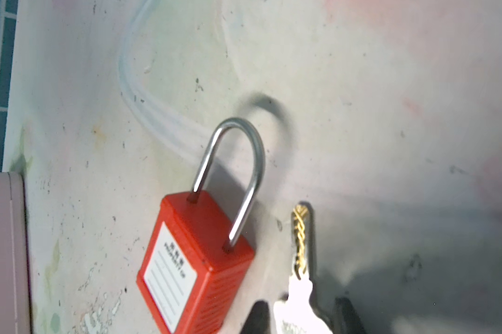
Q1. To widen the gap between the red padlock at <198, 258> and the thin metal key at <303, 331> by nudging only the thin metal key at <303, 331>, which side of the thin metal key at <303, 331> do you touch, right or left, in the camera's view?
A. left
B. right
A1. A.

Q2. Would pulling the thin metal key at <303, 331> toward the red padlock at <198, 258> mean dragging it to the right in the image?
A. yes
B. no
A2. B.

